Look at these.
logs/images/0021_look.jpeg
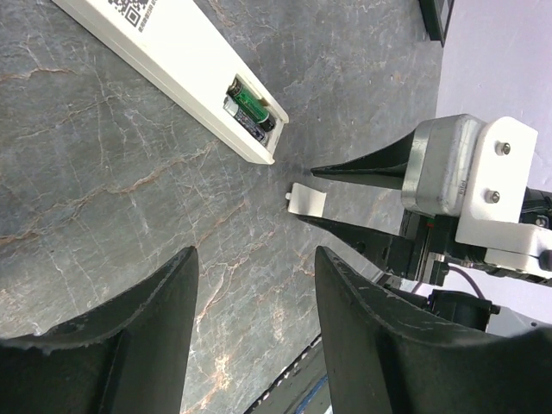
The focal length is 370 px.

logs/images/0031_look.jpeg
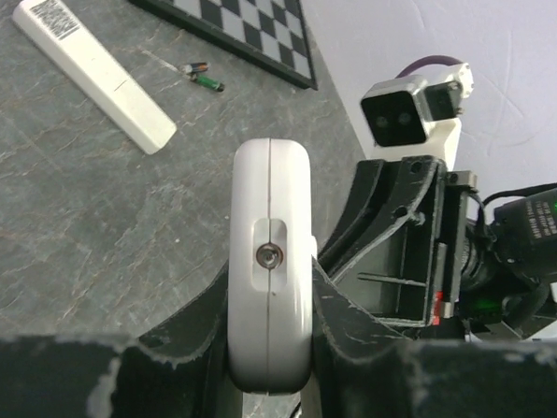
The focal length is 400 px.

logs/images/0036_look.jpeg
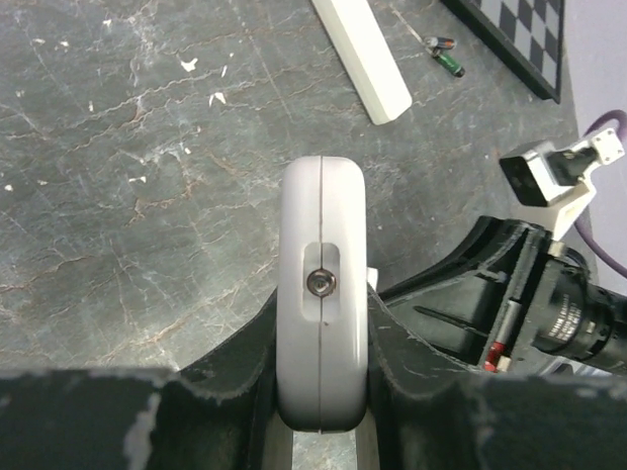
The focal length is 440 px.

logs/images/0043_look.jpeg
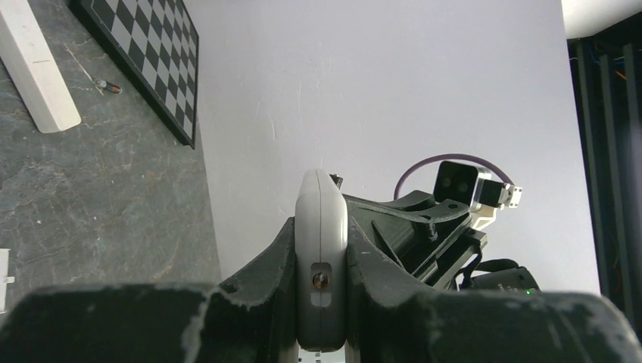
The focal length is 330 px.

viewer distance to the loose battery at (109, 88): 41.3 cm
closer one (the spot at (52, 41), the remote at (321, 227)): The remote at (321, 227)
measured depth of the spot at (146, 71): 48.5 cm
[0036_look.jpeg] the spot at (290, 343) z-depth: 8.1 cm
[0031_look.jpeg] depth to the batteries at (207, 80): 45.5 cm
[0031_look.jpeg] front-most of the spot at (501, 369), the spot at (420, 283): The spot at (501, 369)
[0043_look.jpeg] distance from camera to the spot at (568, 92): 81.0 cm
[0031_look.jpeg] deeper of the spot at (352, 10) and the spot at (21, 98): The spot at (352, 10)
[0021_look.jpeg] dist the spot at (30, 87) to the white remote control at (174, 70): 5.5 cm
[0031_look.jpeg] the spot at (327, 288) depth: 11.0 cm
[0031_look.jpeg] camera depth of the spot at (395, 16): 67.2 cm
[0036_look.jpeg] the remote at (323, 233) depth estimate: 8.2 cm
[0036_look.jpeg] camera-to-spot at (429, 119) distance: 40.5 cm
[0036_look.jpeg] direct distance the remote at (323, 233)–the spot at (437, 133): 36.2 cm
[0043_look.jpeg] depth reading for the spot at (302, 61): 79.4 cm
